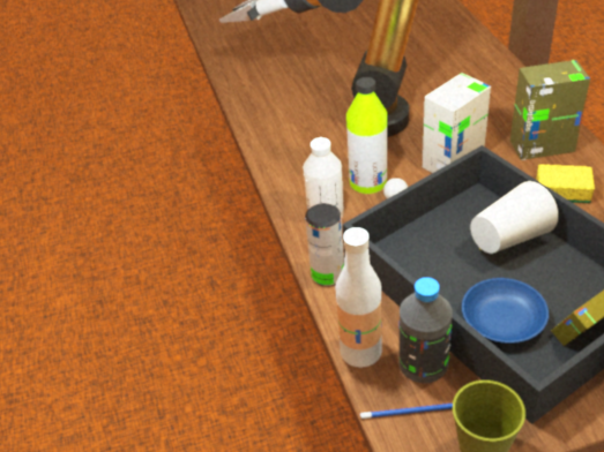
### how much further is the sponge at pixel (568, 181) than the bottle at pixel (424, 333) from the cam
No need to be exact. Spell it out.
Thirty centimetres

### Verify: point (477, 429) has smaller depth from the camera than the box at pixel (549, 108).
Yes

### I want to know how far the bowl at pixel (505, 310) is from the camera. No need to be exact. Spell it out.
One hundred seventeen centimetres

### What's the range from the camera to point (511, 241)? No need to be exact. Spell it out.
One hundred twenty centimetres

### Is point (587, 280) farther from the camera than point (263, 231)?
No

### what is the distance from camera to point (39, 281) minus the distance to point (554, 284)
No need to be exact. Spell it out.
Ninety-nine centimetres

### Distance of point (128, 363) from camera < 100 centimetres?
No

### need distance the sponge at pixel (568, 181) to the bowl at pixel (505, 310)
No need to be exact. Spell it out.
Twenty-nine centimetres

